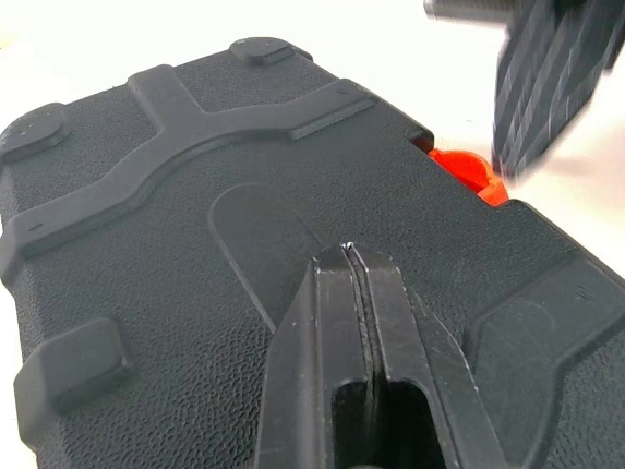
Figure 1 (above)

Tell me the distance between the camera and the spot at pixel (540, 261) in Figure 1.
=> Maybe 11.3 centimetres.
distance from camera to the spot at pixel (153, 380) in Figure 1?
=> It's 10.0 centimetres away.
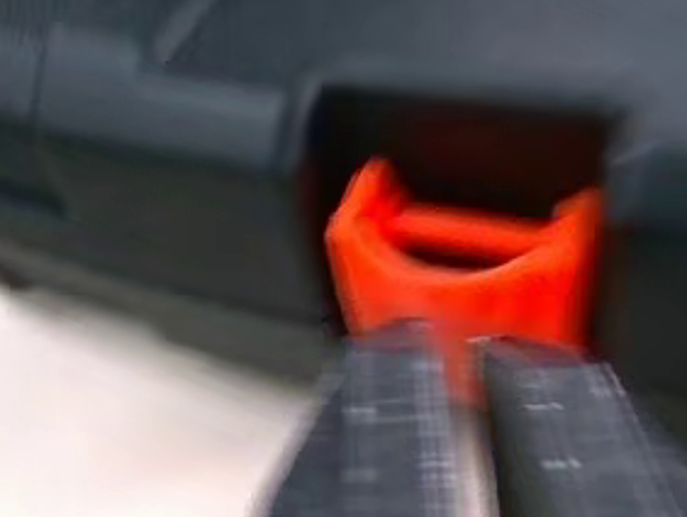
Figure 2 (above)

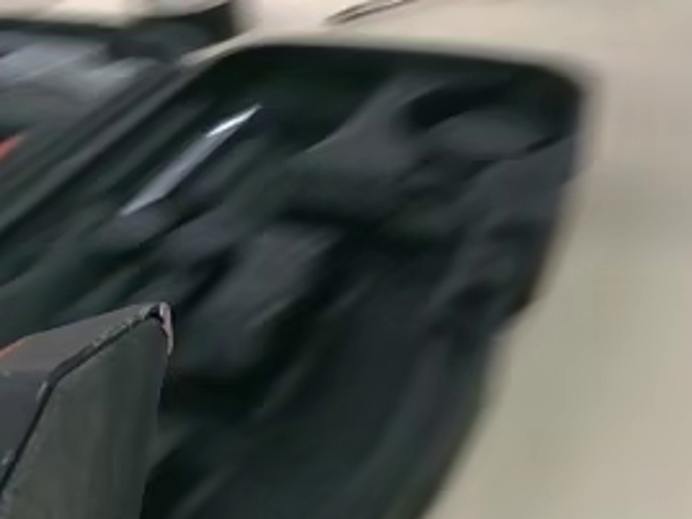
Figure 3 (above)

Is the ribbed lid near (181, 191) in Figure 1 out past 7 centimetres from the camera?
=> yep
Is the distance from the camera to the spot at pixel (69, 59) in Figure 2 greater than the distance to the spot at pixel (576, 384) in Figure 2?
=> yep
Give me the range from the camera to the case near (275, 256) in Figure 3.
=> Roughly 25.6 centimetres from the viewpoint.
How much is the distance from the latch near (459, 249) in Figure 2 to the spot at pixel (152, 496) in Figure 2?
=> It comes to 7.0 centimetres.
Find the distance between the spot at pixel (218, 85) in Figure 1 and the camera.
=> 17.4 centimetres, roughly.
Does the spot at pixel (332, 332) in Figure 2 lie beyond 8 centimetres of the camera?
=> yep
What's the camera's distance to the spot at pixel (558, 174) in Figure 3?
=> Depth: 27.7 centimetres.
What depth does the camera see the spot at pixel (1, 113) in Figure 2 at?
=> About 13.0 centimetres.
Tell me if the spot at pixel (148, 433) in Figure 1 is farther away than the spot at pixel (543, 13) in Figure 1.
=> nope
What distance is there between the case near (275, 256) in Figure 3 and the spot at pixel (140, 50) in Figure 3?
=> About 15.9 centimetres.
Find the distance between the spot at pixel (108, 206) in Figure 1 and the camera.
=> Roughly 13.3 centimetres.
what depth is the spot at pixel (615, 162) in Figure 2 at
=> Roughly 9.9 centimetres.
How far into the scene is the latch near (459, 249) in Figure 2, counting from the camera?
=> Depth: 11.2 centimetres.
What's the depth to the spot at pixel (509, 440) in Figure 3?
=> 22.0 centimetres, roughly.
